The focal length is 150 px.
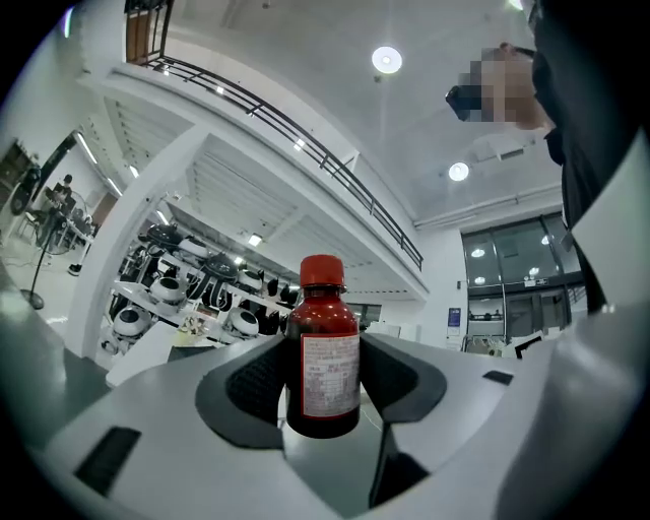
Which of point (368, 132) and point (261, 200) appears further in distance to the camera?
point (368, 132)

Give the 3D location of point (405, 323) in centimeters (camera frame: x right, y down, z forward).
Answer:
(224.0, 165.1, 355.6)

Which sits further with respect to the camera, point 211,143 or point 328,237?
point 328,237

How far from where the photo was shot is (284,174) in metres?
1.53

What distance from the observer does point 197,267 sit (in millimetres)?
1054

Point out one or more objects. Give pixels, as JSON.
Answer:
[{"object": "small dark red bottle", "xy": [323, 355]}]

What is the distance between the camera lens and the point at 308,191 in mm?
1684

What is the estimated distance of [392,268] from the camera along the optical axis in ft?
8.40

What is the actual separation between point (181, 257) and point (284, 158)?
1.45 meters

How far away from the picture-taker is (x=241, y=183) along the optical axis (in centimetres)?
206.0

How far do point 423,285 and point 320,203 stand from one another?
127.05 inches

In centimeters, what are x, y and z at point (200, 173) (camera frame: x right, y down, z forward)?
(-201.2, -147.7, 199.8)

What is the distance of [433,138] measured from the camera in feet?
7.85

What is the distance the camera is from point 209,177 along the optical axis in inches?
80.95

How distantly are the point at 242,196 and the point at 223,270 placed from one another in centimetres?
177.4

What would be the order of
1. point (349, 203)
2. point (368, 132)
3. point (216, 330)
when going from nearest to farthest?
point (216, 330)
point (349, 203)
point (368, 132)

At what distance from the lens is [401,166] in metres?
3.29

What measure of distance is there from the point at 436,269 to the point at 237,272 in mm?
4570
